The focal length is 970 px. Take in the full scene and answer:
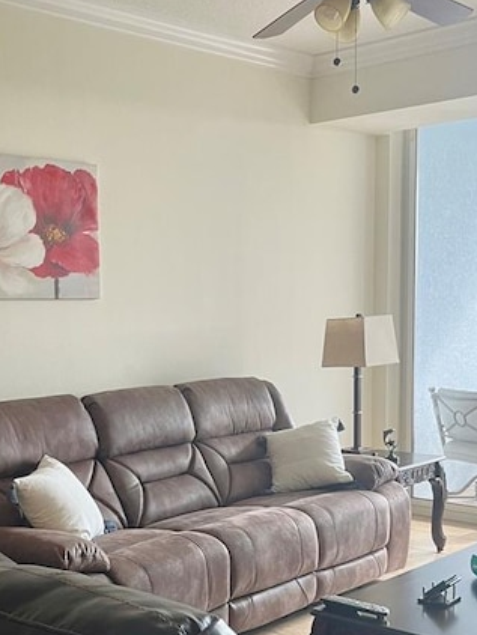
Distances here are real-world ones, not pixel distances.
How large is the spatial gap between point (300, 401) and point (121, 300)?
5.12 feet

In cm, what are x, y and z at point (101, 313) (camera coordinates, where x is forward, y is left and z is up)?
(467, 66, 2)

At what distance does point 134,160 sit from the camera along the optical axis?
192 inches

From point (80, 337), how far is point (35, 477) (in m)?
1.12

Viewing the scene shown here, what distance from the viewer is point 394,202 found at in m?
6.35

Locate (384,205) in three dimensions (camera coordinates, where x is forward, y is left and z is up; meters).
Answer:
(6.37, -0.92, 0.70)

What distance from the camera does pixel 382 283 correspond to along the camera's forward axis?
20.8ft

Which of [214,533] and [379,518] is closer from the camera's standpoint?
[214,533]

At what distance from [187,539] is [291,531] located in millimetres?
517

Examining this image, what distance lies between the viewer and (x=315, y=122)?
5.95m

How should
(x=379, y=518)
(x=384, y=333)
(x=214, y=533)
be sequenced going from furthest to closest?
(x=384, y=333) → (x=379, y=518) → (x=214, y=533)

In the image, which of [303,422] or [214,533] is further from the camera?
[303,422]

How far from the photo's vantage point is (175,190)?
5068 mm

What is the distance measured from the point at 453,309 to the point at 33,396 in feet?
9.37

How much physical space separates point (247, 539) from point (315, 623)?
0.96 meters

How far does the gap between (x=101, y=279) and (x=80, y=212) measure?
330 mm

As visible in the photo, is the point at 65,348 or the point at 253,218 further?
the point at 253,218

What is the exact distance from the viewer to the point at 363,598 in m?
2.94

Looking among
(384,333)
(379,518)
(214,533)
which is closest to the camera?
(214,533)

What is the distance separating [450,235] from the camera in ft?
20.0

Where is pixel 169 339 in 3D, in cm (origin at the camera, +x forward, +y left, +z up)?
(503, 36, -12)

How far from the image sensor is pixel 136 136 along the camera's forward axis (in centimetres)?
488

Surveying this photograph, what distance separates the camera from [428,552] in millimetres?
5215
